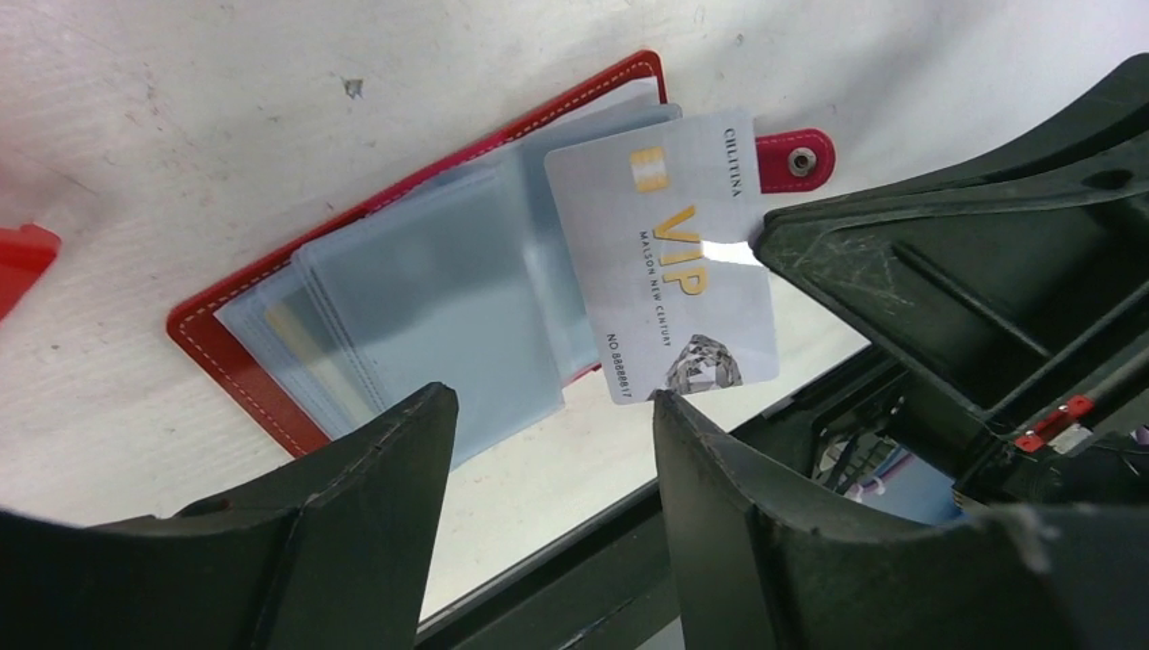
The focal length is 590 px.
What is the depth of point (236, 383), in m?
0.162
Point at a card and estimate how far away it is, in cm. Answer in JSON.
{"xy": [652, 186], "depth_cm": 15.7}
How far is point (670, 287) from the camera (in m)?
0.171
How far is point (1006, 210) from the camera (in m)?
0.143
